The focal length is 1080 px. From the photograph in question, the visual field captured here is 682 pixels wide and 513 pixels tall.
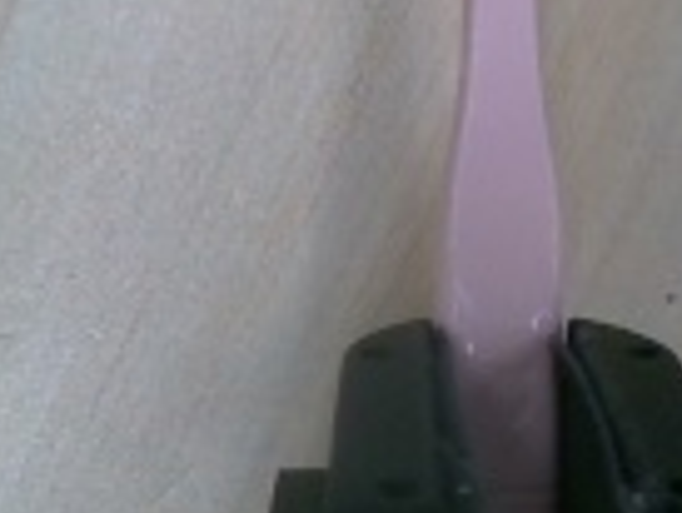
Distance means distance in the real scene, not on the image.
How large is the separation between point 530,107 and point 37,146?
0.178 ft

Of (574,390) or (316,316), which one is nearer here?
(574,390)

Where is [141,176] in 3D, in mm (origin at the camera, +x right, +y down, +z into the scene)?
(-22, -8, 121)

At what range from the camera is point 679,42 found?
0.124 meters

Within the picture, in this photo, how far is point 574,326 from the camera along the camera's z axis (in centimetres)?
9.9

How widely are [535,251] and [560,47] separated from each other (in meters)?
0.031

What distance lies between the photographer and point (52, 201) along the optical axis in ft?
0.395

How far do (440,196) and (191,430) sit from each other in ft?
0.123

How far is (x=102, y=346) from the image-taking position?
0.120 metres

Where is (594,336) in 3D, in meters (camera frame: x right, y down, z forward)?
(0.023, 0.007, 0.097)

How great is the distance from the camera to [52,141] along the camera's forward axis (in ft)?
0.396

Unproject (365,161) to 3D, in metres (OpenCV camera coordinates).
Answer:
(0.003, -0.010, 0.122)

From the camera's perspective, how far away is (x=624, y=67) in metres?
0.124

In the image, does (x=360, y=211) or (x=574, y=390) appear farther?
(x=360, y=211)

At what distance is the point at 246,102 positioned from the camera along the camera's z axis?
12.2cm

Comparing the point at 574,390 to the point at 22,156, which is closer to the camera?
the point at 574,390

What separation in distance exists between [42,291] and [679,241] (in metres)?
0.072

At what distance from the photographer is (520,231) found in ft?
0.349

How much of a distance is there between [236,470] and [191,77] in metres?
0.044

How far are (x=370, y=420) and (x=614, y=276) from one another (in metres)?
0.049

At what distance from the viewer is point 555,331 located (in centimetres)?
9.9
